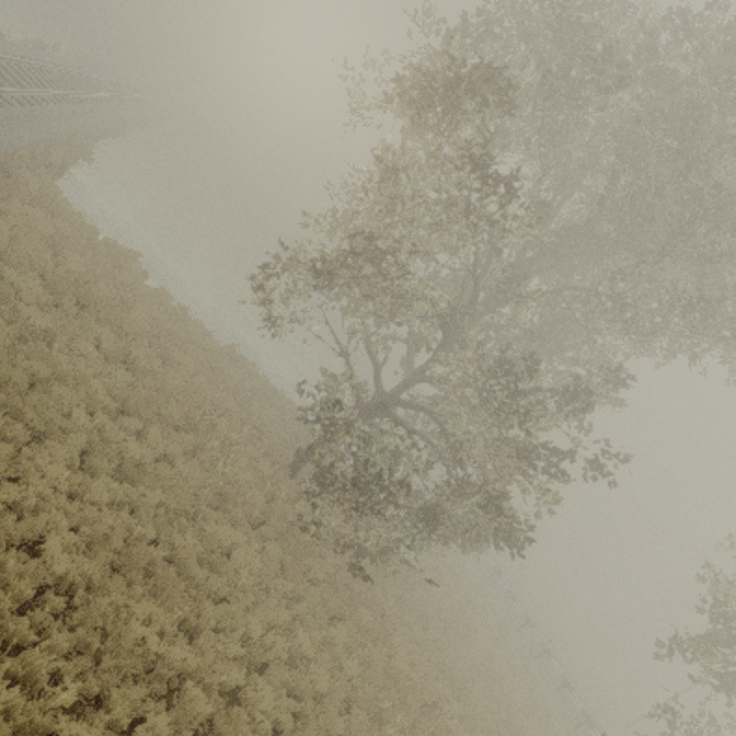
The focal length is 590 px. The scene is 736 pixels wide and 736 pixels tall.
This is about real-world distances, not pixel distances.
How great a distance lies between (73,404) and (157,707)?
19.5 ft

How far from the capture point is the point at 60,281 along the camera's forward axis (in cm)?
1410

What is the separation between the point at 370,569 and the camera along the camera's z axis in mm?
18646

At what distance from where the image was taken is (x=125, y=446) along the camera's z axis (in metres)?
11.3

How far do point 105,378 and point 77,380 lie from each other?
75cm

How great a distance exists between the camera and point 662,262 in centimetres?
1500

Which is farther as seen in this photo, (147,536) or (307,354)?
(307,354)

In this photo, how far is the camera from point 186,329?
21.1 metres

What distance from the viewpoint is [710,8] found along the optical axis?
14702 mm

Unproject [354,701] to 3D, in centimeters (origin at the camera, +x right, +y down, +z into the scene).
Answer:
(-30, 708, 1173)

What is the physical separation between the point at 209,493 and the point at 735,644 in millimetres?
13285

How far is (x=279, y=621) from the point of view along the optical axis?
1121 cm

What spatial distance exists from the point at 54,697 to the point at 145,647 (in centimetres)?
152

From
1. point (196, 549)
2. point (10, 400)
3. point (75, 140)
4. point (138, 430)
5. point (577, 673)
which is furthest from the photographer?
point (577, 673)

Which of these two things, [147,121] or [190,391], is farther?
[147,121]

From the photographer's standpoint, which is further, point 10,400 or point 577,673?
point 577,673

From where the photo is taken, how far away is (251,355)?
27999mm

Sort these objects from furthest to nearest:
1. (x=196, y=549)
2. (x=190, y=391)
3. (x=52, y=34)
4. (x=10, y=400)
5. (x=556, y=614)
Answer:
1. (x=52, y=34)
2. (x=556, y=614)
3. (x=190, y=391)
4. (x=196, y=549)
5. (x=10, y=400)

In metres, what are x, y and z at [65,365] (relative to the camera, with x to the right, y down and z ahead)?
(-6.05, -0.01, 11.71)

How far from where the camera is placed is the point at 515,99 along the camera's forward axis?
12533mm

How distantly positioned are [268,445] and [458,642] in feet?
32.0
